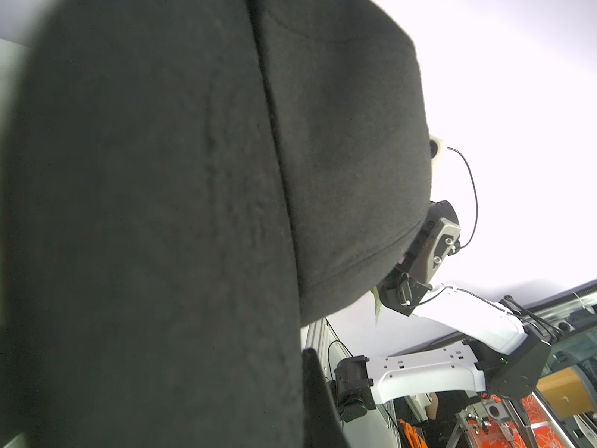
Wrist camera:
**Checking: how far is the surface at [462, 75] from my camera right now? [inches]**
Around 23.2 inches.

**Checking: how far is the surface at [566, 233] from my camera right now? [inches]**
Around 25.8 inches.

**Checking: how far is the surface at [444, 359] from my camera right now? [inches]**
Around 18.3 inches.

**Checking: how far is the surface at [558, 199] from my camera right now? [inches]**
Around 24.9 inches.

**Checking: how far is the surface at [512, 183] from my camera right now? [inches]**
Around 25.2 inches.

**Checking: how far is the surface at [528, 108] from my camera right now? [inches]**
Around 23.1 inches.

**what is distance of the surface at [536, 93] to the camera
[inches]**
Somewhere near 22.6 inches.

